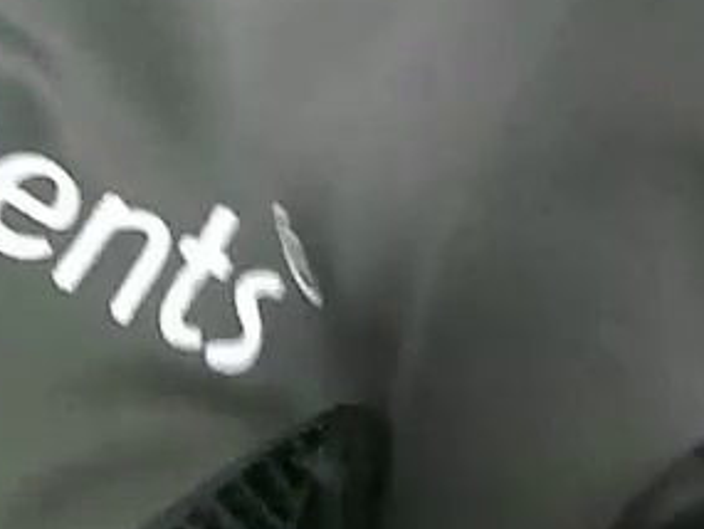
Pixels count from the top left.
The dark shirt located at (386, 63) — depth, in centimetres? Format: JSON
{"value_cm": 14.7}
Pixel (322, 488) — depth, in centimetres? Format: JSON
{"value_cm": 12.1}
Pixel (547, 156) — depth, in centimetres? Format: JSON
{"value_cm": 13.7}
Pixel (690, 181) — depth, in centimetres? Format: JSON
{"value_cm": 13.5}
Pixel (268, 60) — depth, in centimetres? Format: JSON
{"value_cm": 15.4}
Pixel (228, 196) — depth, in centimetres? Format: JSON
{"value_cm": 15.5}
